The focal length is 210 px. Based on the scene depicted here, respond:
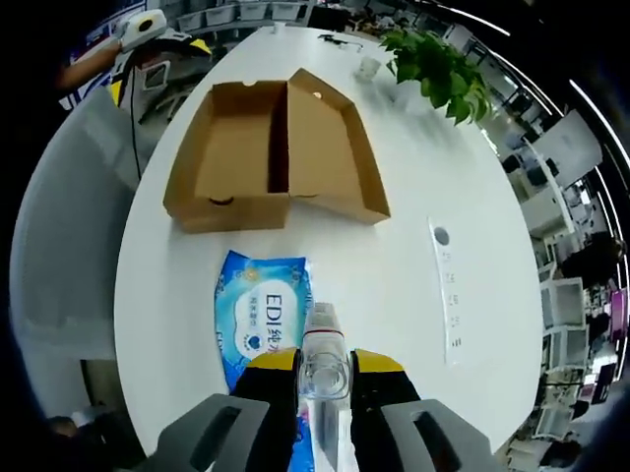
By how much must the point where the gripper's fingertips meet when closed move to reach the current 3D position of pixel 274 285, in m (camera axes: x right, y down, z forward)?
(-0.070, -0.016, 0.109)

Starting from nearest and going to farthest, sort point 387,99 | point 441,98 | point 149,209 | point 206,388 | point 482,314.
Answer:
point 206,388 → point 149,209 → point 482,314 → point 441,98 → point 387,99

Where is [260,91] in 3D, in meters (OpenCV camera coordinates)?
(-0.127, -0.316, 0.307)

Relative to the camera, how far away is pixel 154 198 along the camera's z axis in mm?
261

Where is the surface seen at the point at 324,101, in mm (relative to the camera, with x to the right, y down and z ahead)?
(-1, -321, 360)

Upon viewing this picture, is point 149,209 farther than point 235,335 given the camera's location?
Yes

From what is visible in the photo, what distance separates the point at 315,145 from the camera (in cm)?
28.3

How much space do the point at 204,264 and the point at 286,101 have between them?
0.947 feet

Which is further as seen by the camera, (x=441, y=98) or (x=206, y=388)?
(x=441, y=98)

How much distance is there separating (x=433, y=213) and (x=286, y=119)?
32.8cm

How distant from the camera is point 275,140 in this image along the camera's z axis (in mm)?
344

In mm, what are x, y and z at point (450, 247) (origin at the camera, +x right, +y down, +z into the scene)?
(255, -10, 369)

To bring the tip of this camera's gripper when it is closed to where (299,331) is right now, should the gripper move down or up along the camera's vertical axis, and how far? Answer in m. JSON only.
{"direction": "down", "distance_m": 0.037}

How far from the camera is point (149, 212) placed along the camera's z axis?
0.252m

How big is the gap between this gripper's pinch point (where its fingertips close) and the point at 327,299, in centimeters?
15.6

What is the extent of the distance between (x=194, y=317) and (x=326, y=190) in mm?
248

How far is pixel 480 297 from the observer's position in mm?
354

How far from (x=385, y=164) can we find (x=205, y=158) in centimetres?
35.1

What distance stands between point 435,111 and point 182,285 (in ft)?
3.035

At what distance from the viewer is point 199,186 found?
0.284m

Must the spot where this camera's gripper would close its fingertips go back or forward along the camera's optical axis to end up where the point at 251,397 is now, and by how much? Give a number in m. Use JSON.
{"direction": "back", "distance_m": 0.070}

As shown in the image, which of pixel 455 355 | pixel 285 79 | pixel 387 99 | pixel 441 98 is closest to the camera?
pixel 455 355

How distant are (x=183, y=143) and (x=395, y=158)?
1.331ft

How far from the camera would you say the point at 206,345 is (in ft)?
0.734

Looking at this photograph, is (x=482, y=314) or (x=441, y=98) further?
(x=441, y=98)

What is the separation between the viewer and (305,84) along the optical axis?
0.314 metres

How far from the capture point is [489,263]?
0.393 meters
